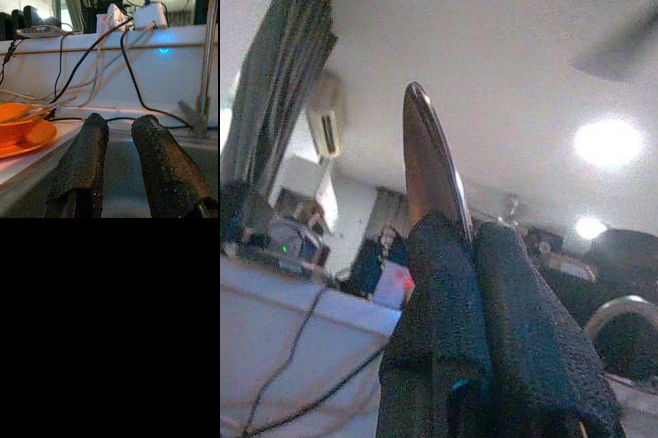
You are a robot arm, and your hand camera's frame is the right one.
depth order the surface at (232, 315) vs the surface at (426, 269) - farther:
The surface at (232, 315).
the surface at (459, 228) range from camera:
96 mm.
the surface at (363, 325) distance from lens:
528 mm.
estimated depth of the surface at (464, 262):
78 mm.
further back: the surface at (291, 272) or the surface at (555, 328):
The surface at (291, 272).
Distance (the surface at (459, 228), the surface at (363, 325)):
463 mm.
